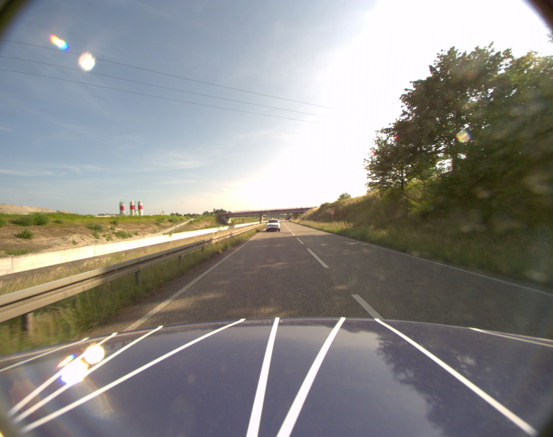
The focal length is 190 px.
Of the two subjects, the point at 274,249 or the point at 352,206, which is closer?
the point at 274,249

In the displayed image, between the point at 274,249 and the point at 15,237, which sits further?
the point at 15,237

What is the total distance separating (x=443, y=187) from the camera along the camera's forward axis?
38.2 feet

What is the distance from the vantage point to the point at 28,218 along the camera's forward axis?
124 ft

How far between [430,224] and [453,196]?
2.03m

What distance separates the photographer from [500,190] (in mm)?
8422

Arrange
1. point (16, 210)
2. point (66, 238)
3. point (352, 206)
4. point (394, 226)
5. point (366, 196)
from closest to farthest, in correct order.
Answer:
1. point (394, 226)
2. point (366, 196)
3. point (352, 206)
4. point (66, 238)
5. point (16, 210)

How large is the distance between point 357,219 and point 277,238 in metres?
12.8

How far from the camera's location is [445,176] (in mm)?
12044

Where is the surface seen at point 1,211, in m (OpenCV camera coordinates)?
(-57.55, -1.98, 40.53)

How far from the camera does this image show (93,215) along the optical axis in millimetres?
57870

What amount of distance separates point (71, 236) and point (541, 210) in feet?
205

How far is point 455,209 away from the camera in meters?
11.7

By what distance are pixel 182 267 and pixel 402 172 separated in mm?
22239

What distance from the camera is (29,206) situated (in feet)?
152

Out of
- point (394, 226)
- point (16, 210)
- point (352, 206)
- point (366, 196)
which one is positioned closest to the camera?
point (394, 226)

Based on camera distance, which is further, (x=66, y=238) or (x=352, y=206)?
(x=66, y=238)

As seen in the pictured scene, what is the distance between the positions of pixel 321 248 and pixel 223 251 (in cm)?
506

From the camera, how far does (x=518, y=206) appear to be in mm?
8548

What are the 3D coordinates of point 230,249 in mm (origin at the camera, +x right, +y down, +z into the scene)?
(-2705, 1626, 11110)

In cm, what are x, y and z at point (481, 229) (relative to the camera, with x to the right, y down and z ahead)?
(943, 42, 899)

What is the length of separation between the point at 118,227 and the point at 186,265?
7055cm

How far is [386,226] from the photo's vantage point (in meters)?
16.7
